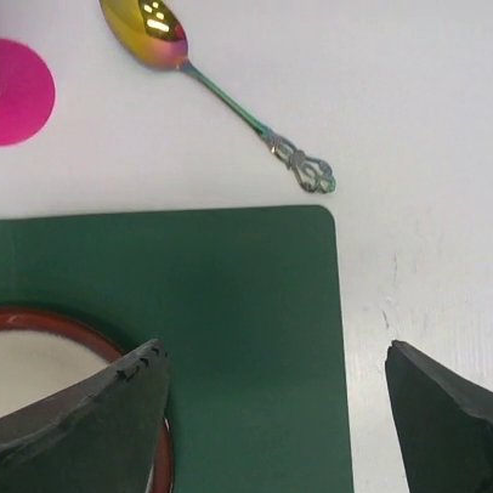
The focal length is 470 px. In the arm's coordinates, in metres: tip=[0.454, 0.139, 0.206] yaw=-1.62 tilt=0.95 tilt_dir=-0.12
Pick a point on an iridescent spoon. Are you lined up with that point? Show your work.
Iridescent spoon: at (147, 27)
Spot straight below the gripper: (252, 335)
Error right in the image ≈ -0.074 m
Error up in the image ≈ 0.205 m
Image right, in the arm's axes = (cos(yaw), sin(yaw)) = (cos(-1.62), sin(-1.62)) = (-0.049, -0.999)
Image up, in the arm's axes = (-sin(yaw), cos(yaw)) = (0.999, -0.049)
Move = error right * image right + error up * image up = -0.074 * (-0.049, -0.999) + 0.205 * (0.999, -0.049) = (0.208, 0.064) m
New position = tip + move = (0.454, 0.139) + (0.208, 0.064) = (0.662, 0.203) m
Length of the move = sqrt(0.208^2 + 0.064^2) = 0.218 m
Lined up (within 0.02 m)? 0.218 >= 0.02, so no
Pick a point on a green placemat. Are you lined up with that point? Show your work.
Green placemat: at (238, 284)
Spot straight below the gripper: (252, 335)
Error right in the image ≈ -0.011 m
Error up in the image ≈ 0.036 m
Image right, in the arm's axes = (cos(yaw), sin(yaw)) = (cos(-1.62), sin(-1.62)) = (-0.049, -0.999)
Image up, in the arm's axes = (-sin(yaw), cos(yaw)) = (0.999, -0.049)
Move = error right * image right + error up * image up = -0.011 * (-0.049, -0.999) + 0.036 * (0.999, -0.049) = (0.037, 0.009) m
New position = tip + move = (0.454, 0.139) + (0.037, 0.009) = (0.491, 0.148) m
Length of the move = sqrt(0.037^2 + 0.009^2) = 0.038 m
Lined up (within 0.02 m)? 0.038 >= 0.02, so no
